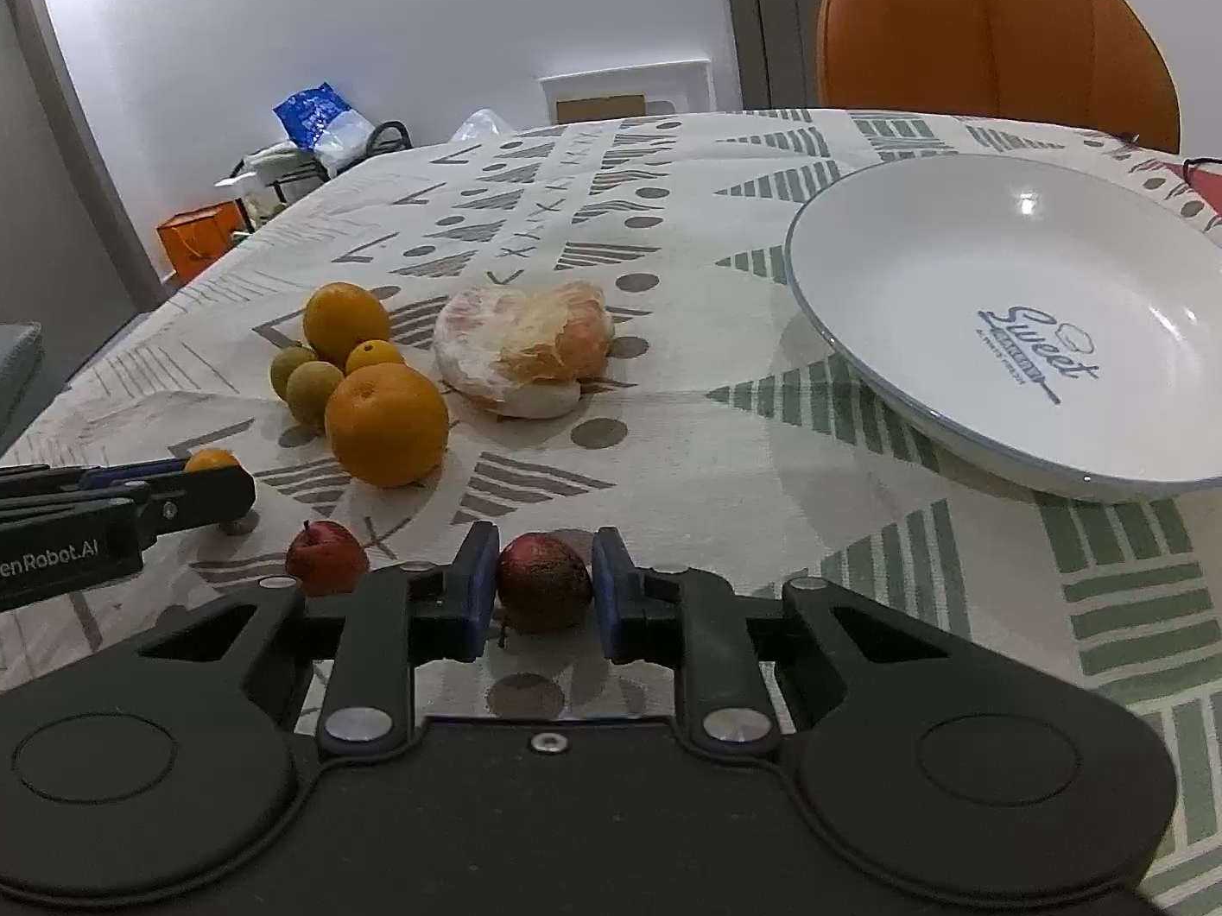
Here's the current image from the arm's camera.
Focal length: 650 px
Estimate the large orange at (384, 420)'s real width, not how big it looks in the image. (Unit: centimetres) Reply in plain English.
A gripper closing on the large orange at (384, 420) needs an opening of about 4.1 cm.
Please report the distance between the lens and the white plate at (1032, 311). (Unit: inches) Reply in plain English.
The range from the camera to the white plate at (1032, 311) is 8.0 in.
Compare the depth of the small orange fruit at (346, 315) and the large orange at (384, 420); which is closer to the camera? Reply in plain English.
Of the large orange at (384, 420) and the small orange fruit at (346, 315), the one nearer the lens is the large orange.
